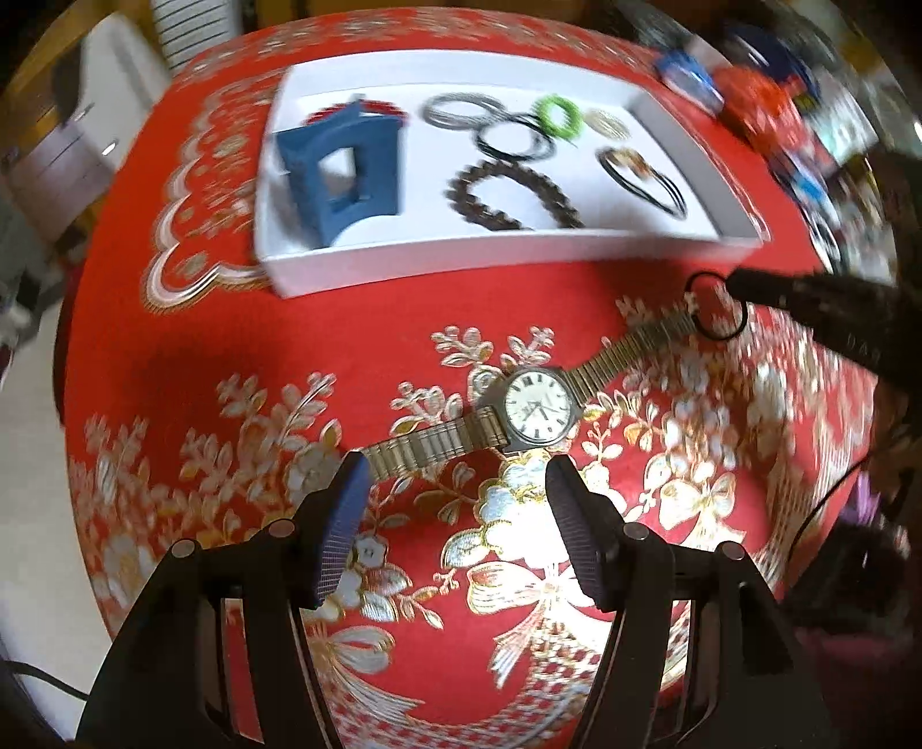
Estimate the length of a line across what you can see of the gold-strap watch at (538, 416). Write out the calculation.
Real size ≈ 3.6 cm
Edges: (521, 367), (549, 445)
Size in the image = √((549 - 521)² + (445 - 367)²) = 83 px
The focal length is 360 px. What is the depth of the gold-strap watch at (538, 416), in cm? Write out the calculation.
Depth = focal length × real size / size in the image = 360 × 3.6 / 83 = 15.6 cm
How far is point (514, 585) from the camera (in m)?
0.131
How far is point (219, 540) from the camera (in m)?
0.117
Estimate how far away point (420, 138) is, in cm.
19.3
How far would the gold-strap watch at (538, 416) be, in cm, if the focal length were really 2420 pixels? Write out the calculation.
Depth = focal length × real size / size in the image = 2420 × 3.6 / 83 = 105.0 cm
